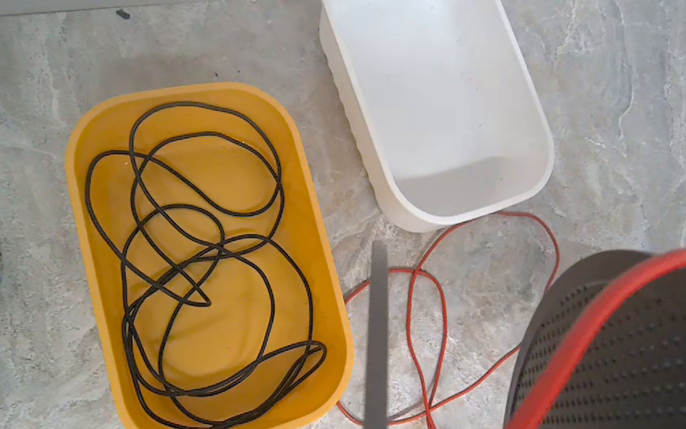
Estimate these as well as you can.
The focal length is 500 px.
Point (x=177, y=9) vs point (x=183, y=239), which is nearer the lens?
Point (x=183, y=239) is closest.
Point (x=141, y=173) vs point (x=637, y=132), which is nearer the lens?
Point (x=141, y=173) is closest.
Give me the depth of point (x=430, y=413). A rough figure will do.
413 mm.
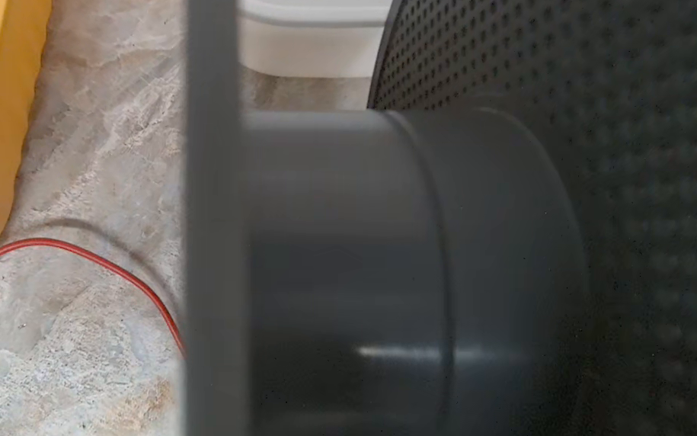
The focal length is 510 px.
Point (x=73, y=424) vs point (x=163, y=106), which is nearer the lens?
Point (x=73, y=424) is closest.
Give me the depth of point (x=74, y=379). A rough figure will do.
201 mm.
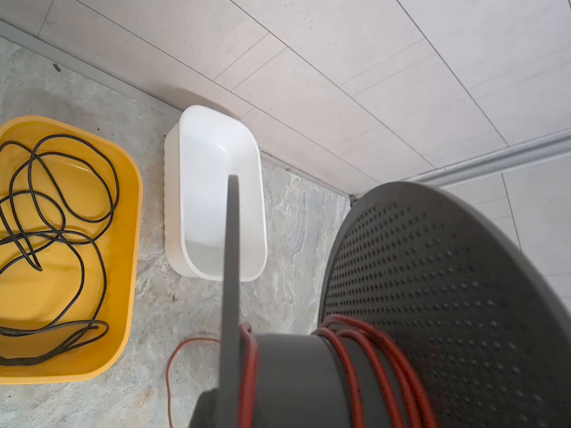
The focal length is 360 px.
Point (x=447, y=232) vs point (x=148, y=185), which is nearer the lens?
Point (x=447, y=232) is closest.
Give me the depth of point (x=34, y=186). A rough figure will do.
363 mm.
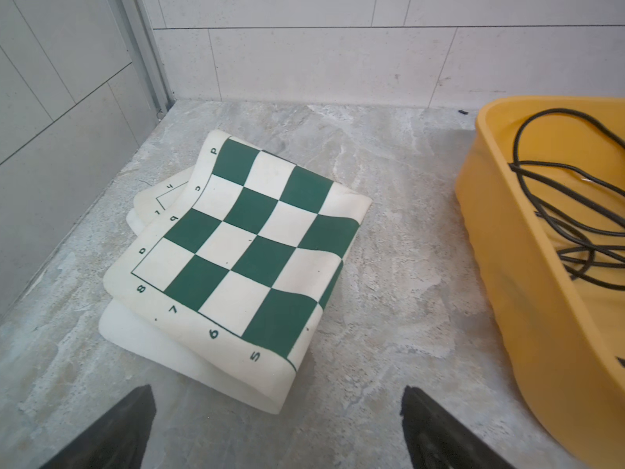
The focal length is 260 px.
Give me the depth of point (x=13, y=355). A rough figure will do.
147 mm.
